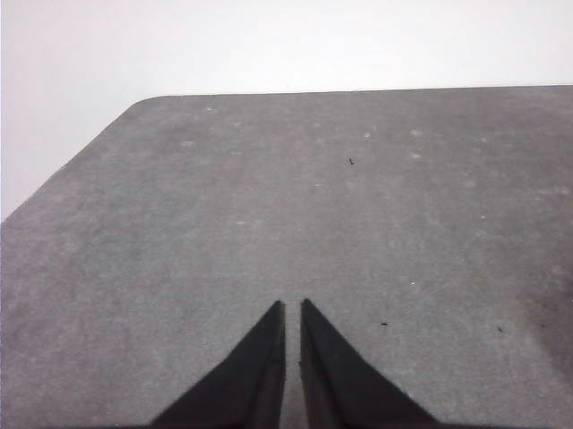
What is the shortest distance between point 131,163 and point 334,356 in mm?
464

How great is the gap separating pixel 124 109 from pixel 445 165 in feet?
1.832

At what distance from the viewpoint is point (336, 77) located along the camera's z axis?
69.8cm

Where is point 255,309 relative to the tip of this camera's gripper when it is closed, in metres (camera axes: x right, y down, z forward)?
(-0.027, 0.037, 0.161)

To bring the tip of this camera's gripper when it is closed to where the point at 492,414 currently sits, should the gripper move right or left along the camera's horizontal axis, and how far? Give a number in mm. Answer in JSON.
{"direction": "right", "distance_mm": 104}

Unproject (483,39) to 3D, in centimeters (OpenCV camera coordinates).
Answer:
(31.0, -28.7, 66.6)

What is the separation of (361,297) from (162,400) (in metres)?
0.144

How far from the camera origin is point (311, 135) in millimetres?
548

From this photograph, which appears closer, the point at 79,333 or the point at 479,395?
the point at 479,395

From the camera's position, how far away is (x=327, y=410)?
7.9 cm

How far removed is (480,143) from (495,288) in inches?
10.56

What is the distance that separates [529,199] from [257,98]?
45.5 centimetres

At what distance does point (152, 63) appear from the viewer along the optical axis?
0.685 meters

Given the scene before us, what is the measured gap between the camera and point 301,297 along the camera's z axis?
293 millimetres

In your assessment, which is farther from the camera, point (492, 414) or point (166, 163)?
point (166, 163)

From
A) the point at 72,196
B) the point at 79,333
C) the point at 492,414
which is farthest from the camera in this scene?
the point at 72,196

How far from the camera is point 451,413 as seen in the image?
217 mm

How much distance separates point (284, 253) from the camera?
0.337 metres

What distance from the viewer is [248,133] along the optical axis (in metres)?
0.563

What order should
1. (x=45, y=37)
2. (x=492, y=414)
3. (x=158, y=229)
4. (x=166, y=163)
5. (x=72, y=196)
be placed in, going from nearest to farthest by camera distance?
(x=492, y=414), (x=158, y=229), (x=72, y=196), (x=166, y=163), (x=45, y=37)

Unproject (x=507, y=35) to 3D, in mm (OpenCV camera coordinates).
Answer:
(346, -292, 661)

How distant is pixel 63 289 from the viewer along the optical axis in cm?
31.0

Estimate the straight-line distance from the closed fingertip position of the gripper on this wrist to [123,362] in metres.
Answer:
0.178

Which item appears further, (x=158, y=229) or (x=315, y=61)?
(x=315, y=61)

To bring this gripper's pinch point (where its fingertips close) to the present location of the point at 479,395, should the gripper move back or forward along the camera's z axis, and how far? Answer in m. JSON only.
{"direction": "forward", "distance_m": 0.101}

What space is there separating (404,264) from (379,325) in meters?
0.068

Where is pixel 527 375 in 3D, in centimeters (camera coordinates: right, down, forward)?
(13.4, 9.2, 23.4)
